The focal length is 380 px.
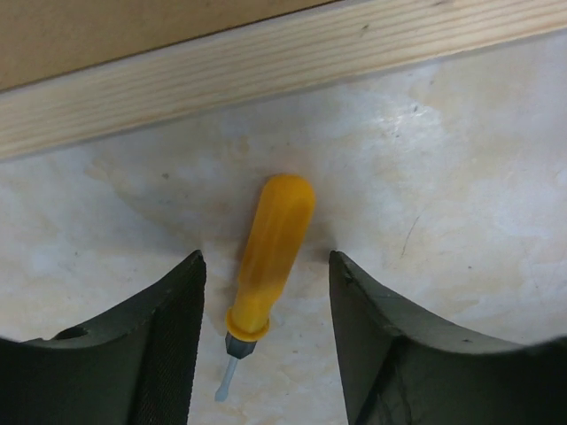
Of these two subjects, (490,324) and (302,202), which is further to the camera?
(490,324)

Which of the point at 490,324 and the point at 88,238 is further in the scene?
the point at 490,324

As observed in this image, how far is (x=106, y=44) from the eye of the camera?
3.82 inches

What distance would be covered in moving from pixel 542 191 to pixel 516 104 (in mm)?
37

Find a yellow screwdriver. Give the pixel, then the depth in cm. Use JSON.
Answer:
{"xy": [276, 221], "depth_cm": 13.1}

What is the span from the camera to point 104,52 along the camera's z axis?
0.098 meters

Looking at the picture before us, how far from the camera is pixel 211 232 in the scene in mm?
145

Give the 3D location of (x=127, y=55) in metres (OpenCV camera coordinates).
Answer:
(-0.041, -0.042, 0.099)

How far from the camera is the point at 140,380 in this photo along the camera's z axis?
0.239ft

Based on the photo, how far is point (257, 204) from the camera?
0.138 metres

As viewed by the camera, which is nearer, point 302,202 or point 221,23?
point 221,23

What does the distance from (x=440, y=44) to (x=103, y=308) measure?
0.168 m

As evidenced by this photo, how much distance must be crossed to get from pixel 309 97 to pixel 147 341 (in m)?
0.080

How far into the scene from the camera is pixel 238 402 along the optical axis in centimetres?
21.9

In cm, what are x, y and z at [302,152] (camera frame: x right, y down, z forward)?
(0.6, -2.0, 12.6)

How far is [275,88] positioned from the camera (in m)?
0.095

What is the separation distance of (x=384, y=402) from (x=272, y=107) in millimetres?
84

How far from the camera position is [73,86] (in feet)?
0.310
